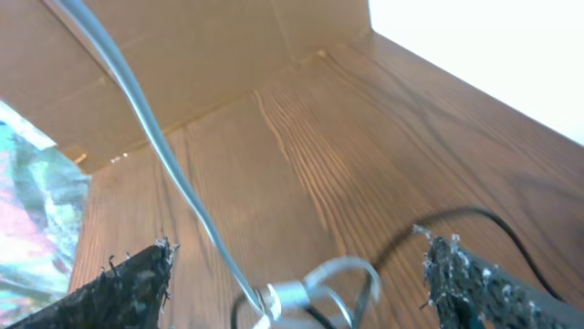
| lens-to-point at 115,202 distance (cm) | 63.2 |
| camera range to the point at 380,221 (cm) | 41.0 |
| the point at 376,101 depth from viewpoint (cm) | 57.2 |
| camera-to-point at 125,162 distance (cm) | 72.3 |
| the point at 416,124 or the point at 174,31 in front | point at 416,124 |
